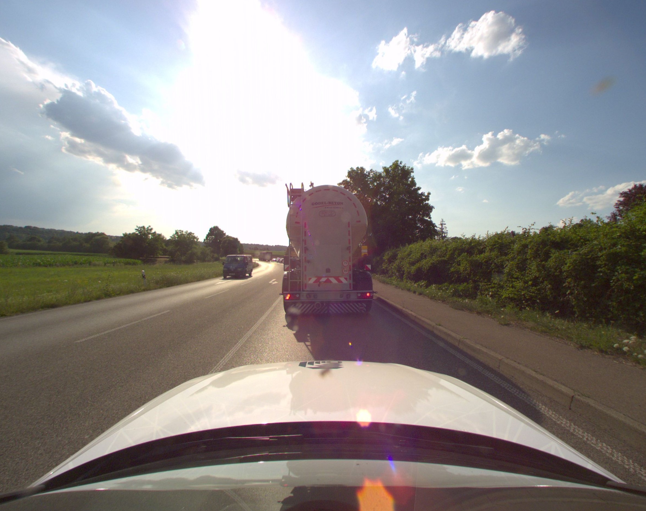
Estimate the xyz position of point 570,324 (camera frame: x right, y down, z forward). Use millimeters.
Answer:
(4824, 1318, 5270)

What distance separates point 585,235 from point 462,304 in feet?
10.3

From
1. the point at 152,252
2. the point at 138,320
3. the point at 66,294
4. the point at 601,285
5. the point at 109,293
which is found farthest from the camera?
the point at 152,252

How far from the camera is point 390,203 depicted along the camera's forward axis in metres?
27.6

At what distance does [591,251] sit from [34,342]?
11101mm

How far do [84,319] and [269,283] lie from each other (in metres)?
11.8

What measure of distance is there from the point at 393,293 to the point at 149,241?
7867cm

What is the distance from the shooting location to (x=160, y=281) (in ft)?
53.4

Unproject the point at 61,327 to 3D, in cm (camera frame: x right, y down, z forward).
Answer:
(-613, 166, 602)

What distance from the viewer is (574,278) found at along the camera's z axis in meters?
5.68

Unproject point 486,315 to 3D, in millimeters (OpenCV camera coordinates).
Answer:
(3994, 1463, 6599)

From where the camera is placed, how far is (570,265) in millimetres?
5702

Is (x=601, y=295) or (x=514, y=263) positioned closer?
(x=601, y=295)

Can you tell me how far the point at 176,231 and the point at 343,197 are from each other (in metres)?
81.2

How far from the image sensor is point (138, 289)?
43.6ft

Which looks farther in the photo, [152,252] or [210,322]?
[152,252]

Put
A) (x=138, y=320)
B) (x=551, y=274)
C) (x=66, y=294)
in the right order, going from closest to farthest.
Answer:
1. (x=551, y=274)
2. (x=138, y=320)
3. (x=66, y=294)

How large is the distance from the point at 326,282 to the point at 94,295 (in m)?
10.2

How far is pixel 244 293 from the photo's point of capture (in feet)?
41.2

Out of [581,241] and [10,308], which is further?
[10,308]

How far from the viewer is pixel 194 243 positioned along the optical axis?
251ft

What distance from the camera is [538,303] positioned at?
661 centimetres

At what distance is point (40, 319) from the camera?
6.92 m
